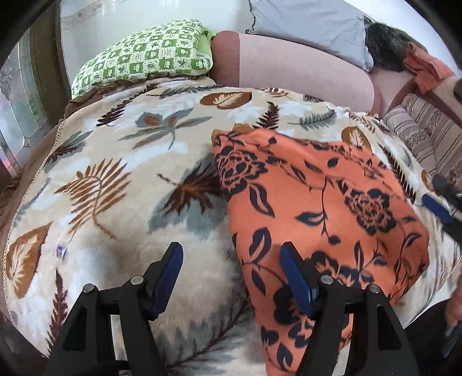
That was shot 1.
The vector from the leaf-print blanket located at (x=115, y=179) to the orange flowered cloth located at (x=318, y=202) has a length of 0.26 m.
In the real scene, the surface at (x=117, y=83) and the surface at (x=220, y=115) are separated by 0.35 m, point to point.
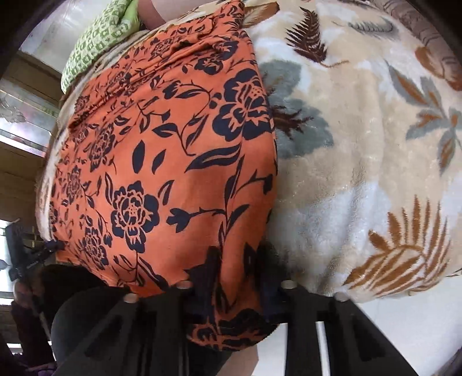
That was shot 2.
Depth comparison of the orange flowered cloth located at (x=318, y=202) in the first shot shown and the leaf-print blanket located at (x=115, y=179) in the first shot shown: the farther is the leaf-print blanket.
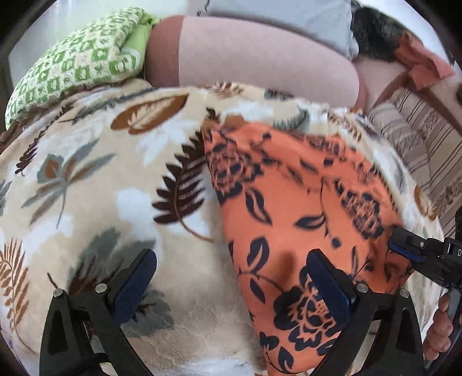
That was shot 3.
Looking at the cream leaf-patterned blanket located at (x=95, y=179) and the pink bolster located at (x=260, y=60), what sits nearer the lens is the cream leaf-patterned blanket.
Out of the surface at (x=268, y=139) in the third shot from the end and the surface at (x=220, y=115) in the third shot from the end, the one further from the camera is the surface at (x=220, y=115) in the third shot from the end.
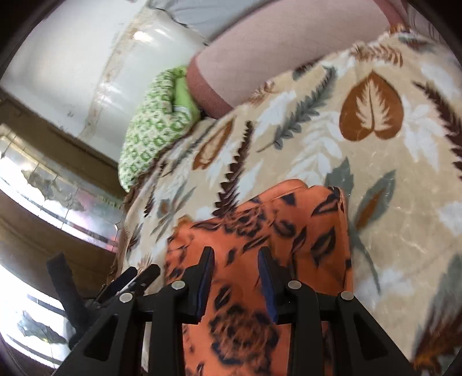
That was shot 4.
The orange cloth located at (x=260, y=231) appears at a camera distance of 0.16 m.
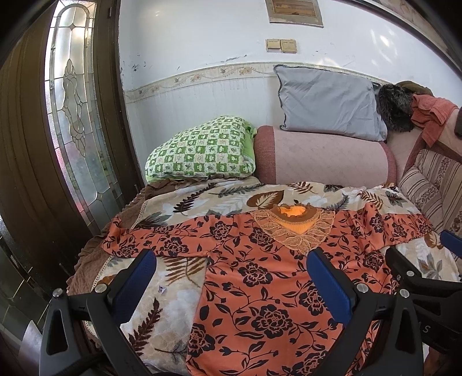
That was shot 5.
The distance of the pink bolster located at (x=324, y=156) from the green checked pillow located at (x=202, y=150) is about 0.55 m.
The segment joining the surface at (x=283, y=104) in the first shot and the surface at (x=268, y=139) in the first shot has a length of 0.29 m.
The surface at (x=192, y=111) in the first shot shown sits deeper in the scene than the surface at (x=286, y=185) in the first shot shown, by 0.19 m.
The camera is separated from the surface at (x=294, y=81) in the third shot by 0.41 m.
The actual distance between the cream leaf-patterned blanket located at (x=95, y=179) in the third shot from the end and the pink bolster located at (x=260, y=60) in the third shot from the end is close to 0.47 m.
